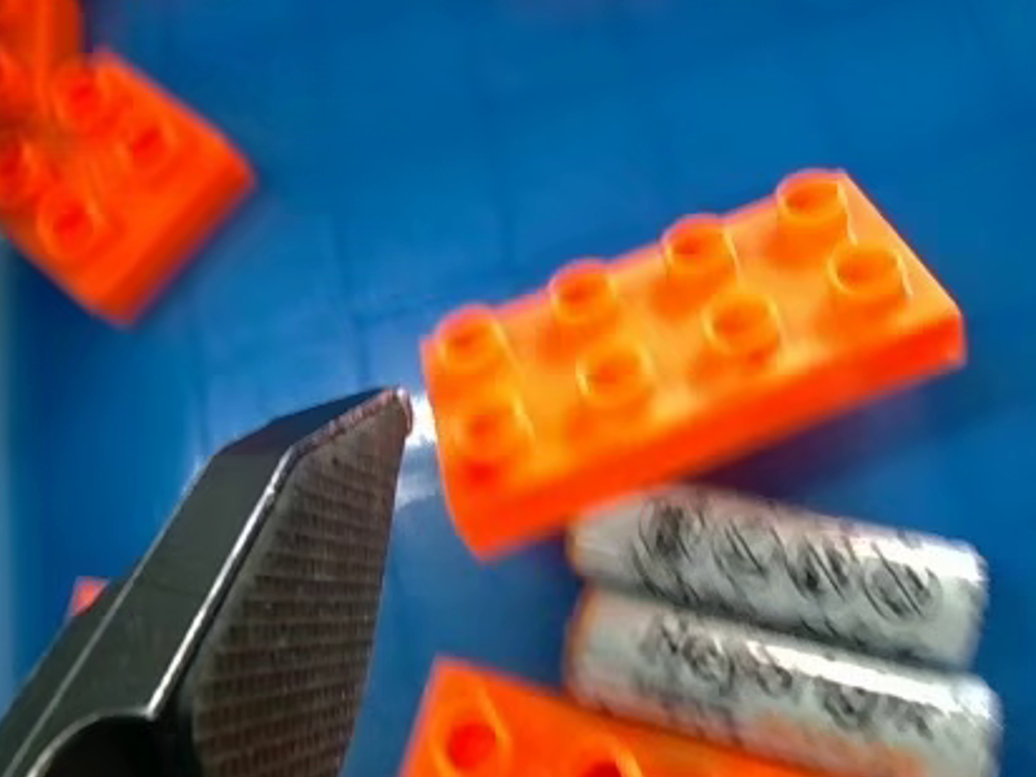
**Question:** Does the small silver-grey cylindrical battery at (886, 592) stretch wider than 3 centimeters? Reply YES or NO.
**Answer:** NO

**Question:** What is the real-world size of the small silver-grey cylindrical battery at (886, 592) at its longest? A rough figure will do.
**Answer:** 5 centimeters

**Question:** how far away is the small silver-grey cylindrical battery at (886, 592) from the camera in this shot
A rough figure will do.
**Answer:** 12 centimeters

